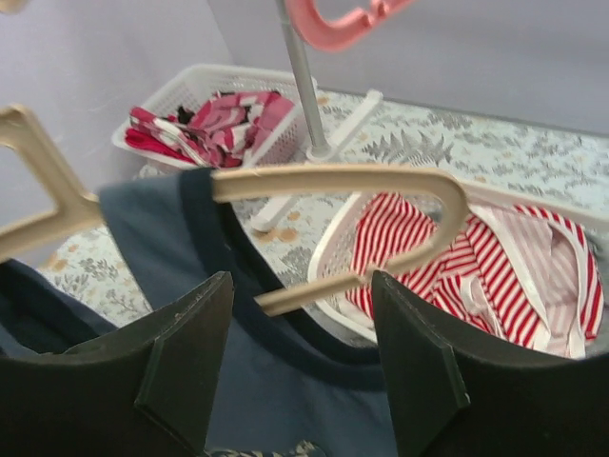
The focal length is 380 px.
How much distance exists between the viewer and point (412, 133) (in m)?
0.672

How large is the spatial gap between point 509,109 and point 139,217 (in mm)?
665

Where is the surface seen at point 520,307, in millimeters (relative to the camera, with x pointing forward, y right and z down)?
(381, 222, 78)

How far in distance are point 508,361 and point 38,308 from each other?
26.3 centimetres

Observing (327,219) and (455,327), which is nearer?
(455,327)

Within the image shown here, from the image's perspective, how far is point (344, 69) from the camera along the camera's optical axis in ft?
2.564

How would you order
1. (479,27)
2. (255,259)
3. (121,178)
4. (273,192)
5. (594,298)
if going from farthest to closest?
(121,178) > (479,27) > (594,298) > (255,259) > (273,192)

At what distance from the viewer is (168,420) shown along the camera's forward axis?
8.2 centimetres

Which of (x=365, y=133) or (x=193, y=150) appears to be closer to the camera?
(x=193, y=150)

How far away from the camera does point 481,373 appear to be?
0.056 meters

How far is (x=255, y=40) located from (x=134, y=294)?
2.055 ft

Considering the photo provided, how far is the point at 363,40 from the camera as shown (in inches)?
27.71

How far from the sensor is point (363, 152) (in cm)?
67.2

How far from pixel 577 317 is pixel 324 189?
12.85 inches

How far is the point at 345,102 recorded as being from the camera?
775 mm

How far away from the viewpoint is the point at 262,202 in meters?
0.661

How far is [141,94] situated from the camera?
2.596 ft

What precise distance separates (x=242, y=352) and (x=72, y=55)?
0.690 meters

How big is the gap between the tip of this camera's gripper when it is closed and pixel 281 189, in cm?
6.4

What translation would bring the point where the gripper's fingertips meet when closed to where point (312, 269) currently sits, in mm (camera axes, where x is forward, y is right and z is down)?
(300, 11, 26)

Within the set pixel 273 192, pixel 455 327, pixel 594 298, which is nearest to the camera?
pixel 455 327

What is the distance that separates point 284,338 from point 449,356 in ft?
0.612

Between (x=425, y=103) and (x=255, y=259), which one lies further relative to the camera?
(x=425, y=103)

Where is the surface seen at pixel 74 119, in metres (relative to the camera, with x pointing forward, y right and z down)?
(0.701, -0.436, -0.214)

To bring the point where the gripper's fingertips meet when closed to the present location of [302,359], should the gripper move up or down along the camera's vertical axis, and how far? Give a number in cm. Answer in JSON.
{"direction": "down", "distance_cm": 6.9}

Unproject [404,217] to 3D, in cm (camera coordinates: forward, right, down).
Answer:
(50.0, 13.4, -2.0)

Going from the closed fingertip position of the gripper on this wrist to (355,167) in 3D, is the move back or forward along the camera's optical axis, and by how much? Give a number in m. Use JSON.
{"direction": "forward", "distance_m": 0.050}
